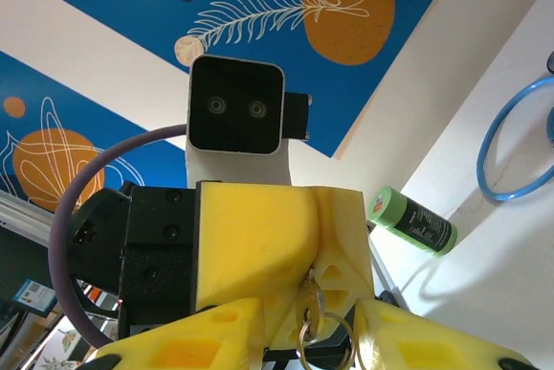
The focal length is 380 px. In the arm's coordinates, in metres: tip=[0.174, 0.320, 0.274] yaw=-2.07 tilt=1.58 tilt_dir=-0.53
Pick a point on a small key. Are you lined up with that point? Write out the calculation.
Small key: at (309, 300)
Going straight down, the gripper lands at: (309, 316)
Error right in the picture ≈ 0.003 m
Error up in the picture ≈ 0.003 m
Picture right, in the arm's axes = (cos(yaw), sin(yaw)) = (cos(-2.07), sin(-2.07)) = (-0.479, -0.878)
Picture up, in the arm's axes = (-sin(yaw), cos(yaw)) = (0.878, -0.479)
Move = error right * picture right + error up * picture up = 0.003 * (-0.479, -0.878) + 0.003 * (0.878, -0.479) = (0.001, -0.004) m
Goal = tip + move = (0.174, 0.320) + (0.001, -0.004) = (0.175, 0.316) m
Distance to move = sqrt(0.001^2 + (-0.004)^2) = 0.004 m
Lined up (within 0.02 m)? 0.004 < 0.02, so yes
